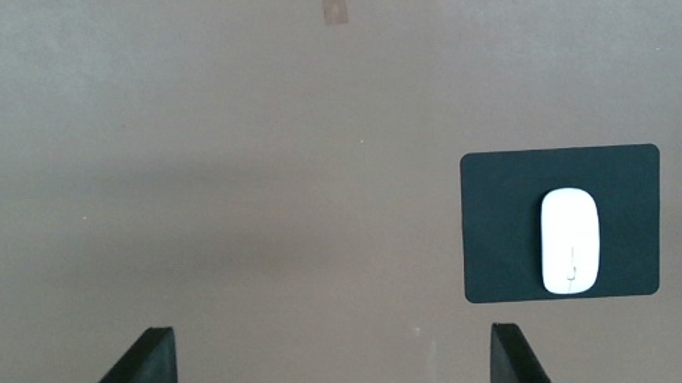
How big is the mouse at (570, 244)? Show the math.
Real span ≈ 11.2 cm
Edges: (570, 187), (570, 293)
Span in the image = 293 - 187 = 106 px
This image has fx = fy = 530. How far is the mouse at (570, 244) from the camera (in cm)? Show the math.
Depth = focal length · real span / span in the image = 530 · 11.2 / 106 = 56.0 cm
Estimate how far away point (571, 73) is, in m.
0.538
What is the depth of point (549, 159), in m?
0.549
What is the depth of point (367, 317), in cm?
57.2
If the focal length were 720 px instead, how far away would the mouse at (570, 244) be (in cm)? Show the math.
Depth = focal length · real span / span in the image = 720 · 11.2 / 106 = 76.1 cm
